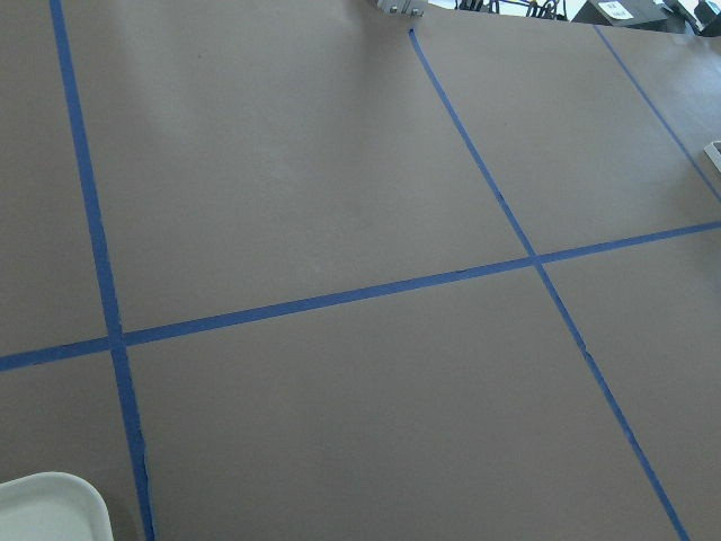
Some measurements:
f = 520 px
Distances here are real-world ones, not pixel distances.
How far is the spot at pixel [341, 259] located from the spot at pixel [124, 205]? 7.1 inches
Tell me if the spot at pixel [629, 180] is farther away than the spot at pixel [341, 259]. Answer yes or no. Yes
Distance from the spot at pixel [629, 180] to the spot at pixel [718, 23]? 31.5 inches
